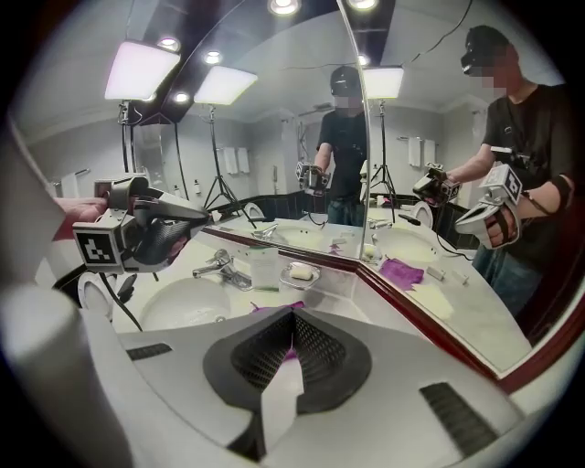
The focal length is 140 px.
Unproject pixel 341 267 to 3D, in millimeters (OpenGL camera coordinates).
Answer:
(121, -78, -338)

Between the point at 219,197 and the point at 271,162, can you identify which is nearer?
the point at 219,197

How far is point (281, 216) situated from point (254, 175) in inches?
32.37

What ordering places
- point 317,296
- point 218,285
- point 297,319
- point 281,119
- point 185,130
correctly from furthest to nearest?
point 281,119 → point 185,130 → point 218,285 → point 317,296 → point 297,319

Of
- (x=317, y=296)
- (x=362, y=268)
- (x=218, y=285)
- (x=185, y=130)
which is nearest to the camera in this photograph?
(x=362, y=268)

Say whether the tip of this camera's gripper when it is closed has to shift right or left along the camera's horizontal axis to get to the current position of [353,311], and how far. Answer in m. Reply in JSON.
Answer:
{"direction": "right", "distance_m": 0.166}

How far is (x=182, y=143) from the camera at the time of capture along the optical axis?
112.7 cm

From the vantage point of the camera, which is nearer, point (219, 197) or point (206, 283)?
point (206, 283)

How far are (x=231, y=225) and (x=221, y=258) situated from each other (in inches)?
31.48

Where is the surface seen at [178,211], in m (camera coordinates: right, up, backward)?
(-0.151, 0.033, -0.148)

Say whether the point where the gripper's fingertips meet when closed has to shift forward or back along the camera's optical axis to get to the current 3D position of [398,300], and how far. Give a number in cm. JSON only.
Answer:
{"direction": "forward", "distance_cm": 10.0}

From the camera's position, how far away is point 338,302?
365 mm

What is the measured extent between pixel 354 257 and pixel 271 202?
6.892 feet

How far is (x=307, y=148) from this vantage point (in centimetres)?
212.5

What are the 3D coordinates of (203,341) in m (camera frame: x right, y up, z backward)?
(-0.045, -0.051, -0.051)

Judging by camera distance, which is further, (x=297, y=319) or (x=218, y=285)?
(x=218, y=285)

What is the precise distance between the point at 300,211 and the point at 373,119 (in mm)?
1832

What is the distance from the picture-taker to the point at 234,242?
0.564 meters

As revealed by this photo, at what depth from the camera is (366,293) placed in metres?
0.291

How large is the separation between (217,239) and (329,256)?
57.8 centimetres

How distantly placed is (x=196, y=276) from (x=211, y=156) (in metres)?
1.747

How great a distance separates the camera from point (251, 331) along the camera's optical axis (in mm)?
66

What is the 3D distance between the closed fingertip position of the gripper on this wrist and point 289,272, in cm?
28.0

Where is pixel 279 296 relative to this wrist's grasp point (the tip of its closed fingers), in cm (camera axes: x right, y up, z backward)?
(-3.9, -13.2, -29.9)

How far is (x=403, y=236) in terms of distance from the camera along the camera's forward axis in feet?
2.217

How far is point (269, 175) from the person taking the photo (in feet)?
6.756

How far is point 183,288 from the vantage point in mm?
490
